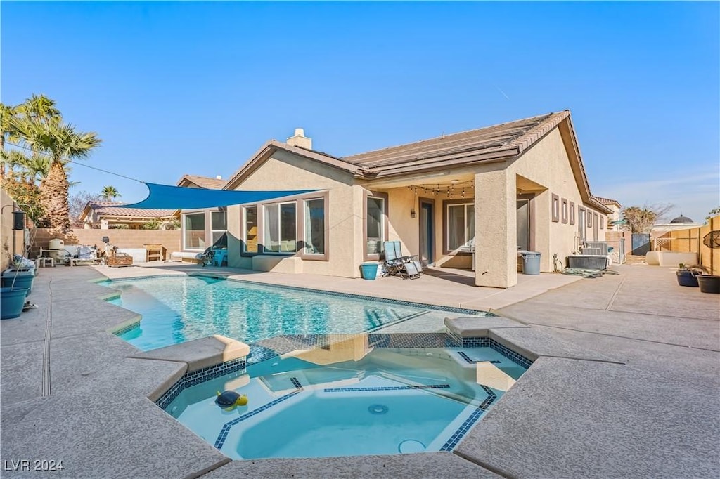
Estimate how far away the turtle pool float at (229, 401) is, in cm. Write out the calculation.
Edge pixels: (215, 399), (248, 399)
Actual span ≈ 35.2 cm
Span in pixels = 248 - 215 = 33 px
Focal length ≈ 360 px
Depth = focal length · actual span / span in pixels = 360 · 35.2 / 33 = 384.0 cm
